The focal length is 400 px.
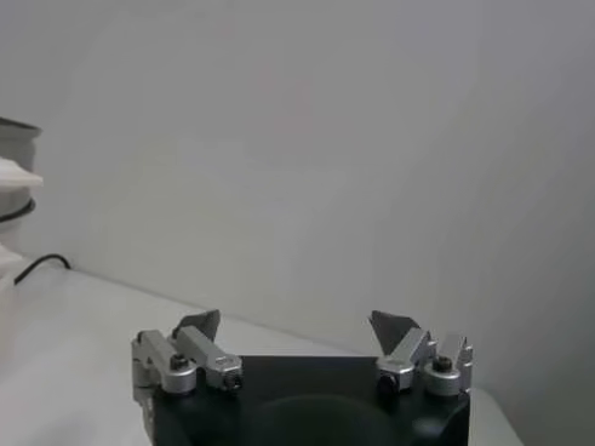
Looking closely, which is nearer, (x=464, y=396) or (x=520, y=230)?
(x=464, y=396)

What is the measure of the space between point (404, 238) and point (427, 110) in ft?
0.53

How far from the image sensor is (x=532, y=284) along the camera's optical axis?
19.88 inches

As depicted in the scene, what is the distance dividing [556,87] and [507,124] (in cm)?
6.5

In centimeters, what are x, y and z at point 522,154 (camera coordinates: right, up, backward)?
(27.1, 8.2, -49.0)

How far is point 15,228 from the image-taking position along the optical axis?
1.042 ft

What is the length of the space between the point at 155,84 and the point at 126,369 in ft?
1.29

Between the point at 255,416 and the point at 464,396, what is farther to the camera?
the point at 464,396

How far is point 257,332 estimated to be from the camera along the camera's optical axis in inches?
21.62

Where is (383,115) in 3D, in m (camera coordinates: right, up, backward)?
(0.109, 0.137, -0.513)

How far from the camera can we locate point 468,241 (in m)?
0.51

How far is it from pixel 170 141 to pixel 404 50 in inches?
13.43

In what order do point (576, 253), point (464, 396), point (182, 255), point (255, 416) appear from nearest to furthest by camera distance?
point (255, 416), point (464, 396), point (576, 253), point (182, 255)

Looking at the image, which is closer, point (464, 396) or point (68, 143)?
point (464, 396)

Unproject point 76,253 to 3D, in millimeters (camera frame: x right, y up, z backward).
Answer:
(-351, -49, -612)

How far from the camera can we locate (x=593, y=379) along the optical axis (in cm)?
50.7

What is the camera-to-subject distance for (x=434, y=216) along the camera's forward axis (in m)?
0.52

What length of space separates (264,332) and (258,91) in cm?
33.4

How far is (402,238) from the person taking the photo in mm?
525

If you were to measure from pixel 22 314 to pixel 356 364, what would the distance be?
1.492ft

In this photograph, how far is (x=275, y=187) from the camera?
0.55 metres

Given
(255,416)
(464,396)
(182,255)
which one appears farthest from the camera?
(182,255)

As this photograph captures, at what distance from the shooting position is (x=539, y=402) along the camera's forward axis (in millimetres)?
520
